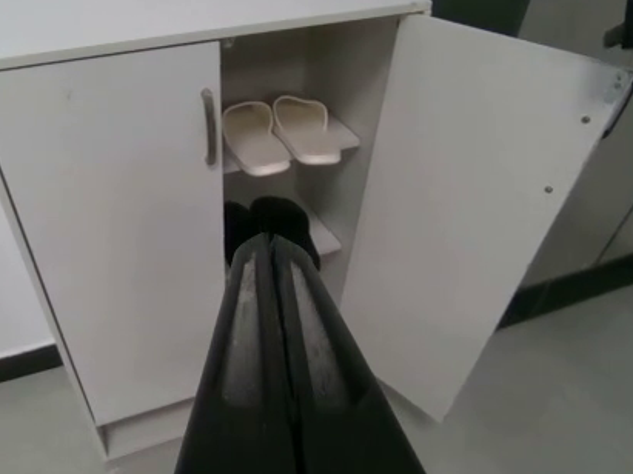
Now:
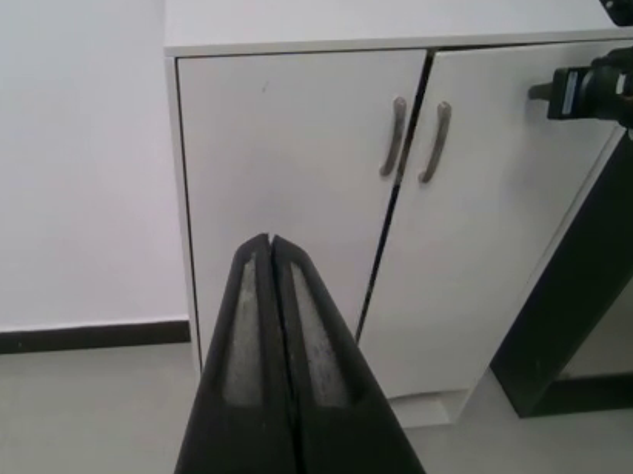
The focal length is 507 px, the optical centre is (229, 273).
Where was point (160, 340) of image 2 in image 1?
[44, 368]
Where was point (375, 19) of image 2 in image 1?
[165, 17]
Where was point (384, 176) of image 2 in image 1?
[210, 165]
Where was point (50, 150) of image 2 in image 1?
out of view
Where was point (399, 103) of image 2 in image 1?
[206, 95]
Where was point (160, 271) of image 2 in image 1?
[27, 297]
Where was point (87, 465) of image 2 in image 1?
out of view
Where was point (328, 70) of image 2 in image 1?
[128, 70]
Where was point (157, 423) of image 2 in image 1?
[53, 454]
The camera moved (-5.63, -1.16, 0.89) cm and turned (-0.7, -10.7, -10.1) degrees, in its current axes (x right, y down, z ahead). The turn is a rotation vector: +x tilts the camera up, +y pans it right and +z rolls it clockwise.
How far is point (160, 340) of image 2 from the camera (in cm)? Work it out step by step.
Same point in image 1: (44, 368)
Lens distortion: small
Without the rotation = (44, 368) rotated by (0.7, 10.7, 10.1) degrees = (133, 333)
Parallax in x = 133 − 160 = -27 px
Pixels from centre = 133 − 229 = -96 px
Depth = (focal length × move right − pixels from centre × move ahead) ÷ parallax = (507 × (-5.63) − (-96) × 0.89) ÷ (-27) = (-2854.41 − (-85.44)) ÷ (-27) = -2768.97 ÷ (-27) = 102.6 cm
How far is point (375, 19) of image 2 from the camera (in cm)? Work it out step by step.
Same point in image 1: (165, 17)
Lens distortion: small
Without the rotation = (165, 17) rotated by (0.7, 10.7, 10.1) degrees = (306, 10)
Parallax in x = 306 − 375 = -69 px
Pixels from centre = 306 − 229 = 77 px
Depth = (focal length × move right − pixels from centre × move ahead) ÷ parallax = (507 × (-5.63) − 77 × 0.89) ÷ (-69) = (-2854.41 − 68.53) ÷ (-69) = -2922.94 ÷ (-69) = 42.4 cm
